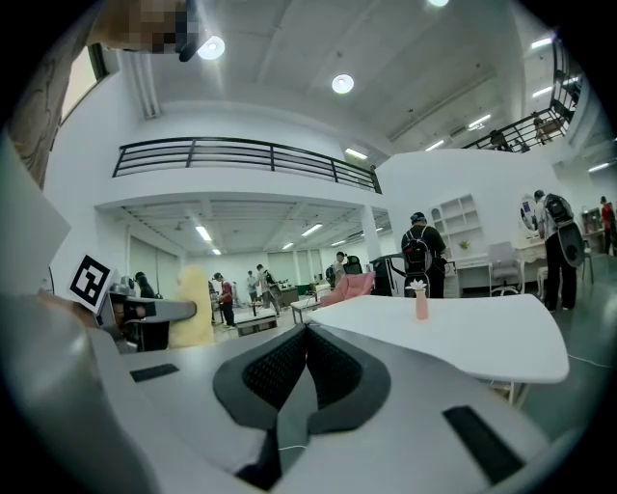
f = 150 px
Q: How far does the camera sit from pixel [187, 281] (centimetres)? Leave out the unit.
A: 21.1
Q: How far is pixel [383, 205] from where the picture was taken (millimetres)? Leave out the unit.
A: 3701
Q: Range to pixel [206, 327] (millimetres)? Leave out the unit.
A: 190
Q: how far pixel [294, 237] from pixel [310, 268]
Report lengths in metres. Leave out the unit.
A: 1.506
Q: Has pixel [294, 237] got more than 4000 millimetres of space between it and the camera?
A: yes
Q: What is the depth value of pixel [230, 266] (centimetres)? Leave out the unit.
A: 570.1
